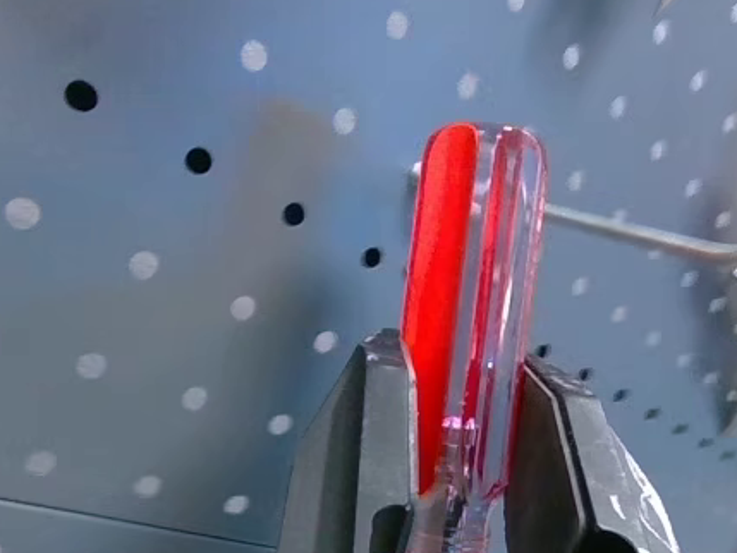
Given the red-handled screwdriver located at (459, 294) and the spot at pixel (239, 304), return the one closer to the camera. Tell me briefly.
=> It's the red-handled screwdriver located at (459, 294).
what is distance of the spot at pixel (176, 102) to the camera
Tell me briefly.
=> 17 centimetres.
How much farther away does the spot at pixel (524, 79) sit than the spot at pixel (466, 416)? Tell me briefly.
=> 10 centimetres farther.
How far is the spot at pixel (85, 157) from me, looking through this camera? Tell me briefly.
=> It's about 16 centimetres away.
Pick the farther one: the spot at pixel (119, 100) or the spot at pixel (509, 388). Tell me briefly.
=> The spot at pixel (119, 100) lies farther out.
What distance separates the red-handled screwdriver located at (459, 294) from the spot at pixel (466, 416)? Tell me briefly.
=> Just about 2 centimetres.
